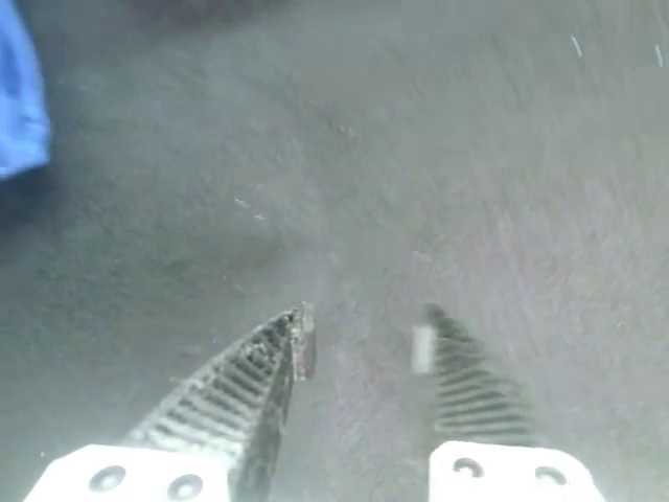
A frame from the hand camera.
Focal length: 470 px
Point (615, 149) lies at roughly 7.2 inches from the camera.
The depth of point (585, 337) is 7.6 inches.
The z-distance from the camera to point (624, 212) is 7.4 inches.
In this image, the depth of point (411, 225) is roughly 7.3 inches.
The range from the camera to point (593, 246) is 7.4 inches.
